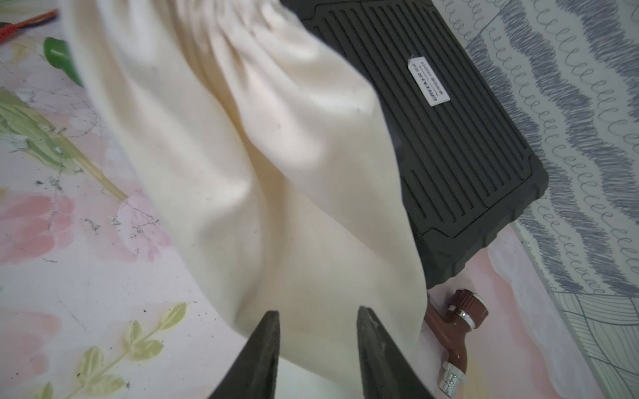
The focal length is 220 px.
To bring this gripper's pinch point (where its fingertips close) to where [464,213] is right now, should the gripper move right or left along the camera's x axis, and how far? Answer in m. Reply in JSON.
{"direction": "right", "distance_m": 0.165}

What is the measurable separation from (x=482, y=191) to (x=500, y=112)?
0.14 metres

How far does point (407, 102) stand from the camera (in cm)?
27.8

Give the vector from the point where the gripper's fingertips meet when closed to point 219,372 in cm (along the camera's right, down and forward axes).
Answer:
(-9.2, 10.6, 11.4)

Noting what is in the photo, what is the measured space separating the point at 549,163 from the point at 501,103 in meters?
0.11

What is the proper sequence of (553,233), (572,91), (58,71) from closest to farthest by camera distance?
1. (58,71)
2. (572,91)
3. (553,233)

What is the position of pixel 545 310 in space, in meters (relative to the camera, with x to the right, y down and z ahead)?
(0.355, 0.167, 0.345)

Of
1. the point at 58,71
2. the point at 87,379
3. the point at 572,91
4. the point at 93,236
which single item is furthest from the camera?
the point at 572,91

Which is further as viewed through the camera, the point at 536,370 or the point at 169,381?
the point at 536,370

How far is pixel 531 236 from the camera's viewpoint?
38.6 centimetres

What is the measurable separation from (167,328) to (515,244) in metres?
0.49

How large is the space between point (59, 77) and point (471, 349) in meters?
0.58

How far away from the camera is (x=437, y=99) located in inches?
11.61

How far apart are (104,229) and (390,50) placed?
1.241 feet

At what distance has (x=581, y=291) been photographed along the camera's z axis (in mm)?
347

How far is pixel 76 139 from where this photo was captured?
233 millimetres

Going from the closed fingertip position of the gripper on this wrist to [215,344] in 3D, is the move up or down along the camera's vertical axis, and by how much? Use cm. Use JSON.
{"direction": "down", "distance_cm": 8.4}

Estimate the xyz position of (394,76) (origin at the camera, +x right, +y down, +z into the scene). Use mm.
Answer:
(100, -140, 284)

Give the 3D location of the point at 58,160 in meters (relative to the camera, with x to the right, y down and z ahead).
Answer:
(-0.258, -0.032, 0.223)

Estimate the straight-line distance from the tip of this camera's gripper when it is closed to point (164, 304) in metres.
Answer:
0.19

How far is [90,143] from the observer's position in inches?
9.27

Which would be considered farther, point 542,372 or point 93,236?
point 542,372

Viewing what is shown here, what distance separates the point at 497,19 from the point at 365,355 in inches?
19.06

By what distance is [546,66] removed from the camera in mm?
313

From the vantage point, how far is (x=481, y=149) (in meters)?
0.29

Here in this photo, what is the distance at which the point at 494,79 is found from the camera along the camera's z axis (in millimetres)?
370
